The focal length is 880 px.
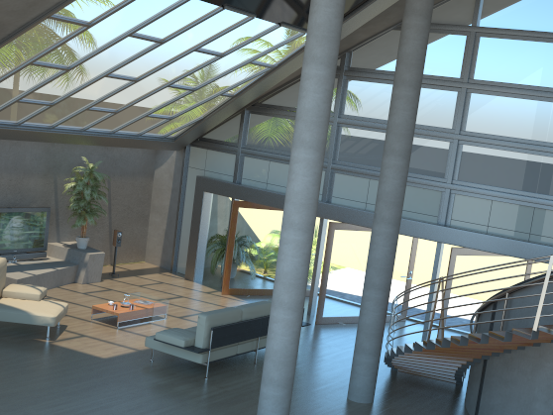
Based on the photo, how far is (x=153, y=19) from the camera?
42.2 feet

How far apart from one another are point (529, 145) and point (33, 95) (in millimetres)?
8197

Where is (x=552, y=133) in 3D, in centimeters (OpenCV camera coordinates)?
(464, -125, 1460)

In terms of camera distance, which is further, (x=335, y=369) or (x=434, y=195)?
(x=434, y=195)

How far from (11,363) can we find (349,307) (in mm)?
6995

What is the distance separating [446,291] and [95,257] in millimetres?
7068

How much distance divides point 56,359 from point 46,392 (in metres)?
1.46

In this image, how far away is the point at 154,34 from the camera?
13.4 meters

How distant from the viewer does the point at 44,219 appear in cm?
1752

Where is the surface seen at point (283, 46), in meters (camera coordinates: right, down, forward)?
(0.14, -2.79, 15.47)

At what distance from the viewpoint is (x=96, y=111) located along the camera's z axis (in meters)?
16.0

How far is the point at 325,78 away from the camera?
974cm

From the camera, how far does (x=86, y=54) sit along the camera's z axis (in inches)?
532

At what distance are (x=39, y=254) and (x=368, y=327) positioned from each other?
8.11 meters

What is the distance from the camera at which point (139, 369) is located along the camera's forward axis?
40.8 ft

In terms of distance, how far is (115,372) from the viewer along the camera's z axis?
12177 millimetres

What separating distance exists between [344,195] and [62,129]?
5.32m

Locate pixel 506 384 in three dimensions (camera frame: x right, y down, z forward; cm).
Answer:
(296, 227, 1100)

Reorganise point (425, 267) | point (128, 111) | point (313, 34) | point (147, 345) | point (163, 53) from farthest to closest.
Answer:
point (425, 267) > point (128, 111) > point (163, 53) > point (147, 345) > point (313, 34)

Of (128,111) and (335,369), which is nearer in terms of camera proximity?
(335,369)

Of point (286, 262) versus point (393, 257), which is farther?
point (393, 257)

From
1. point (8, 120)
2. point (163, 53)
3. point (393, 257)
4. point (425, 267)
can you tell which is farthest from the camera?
point (425, 267)

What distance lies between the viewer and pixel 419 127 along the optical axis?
1588 cm
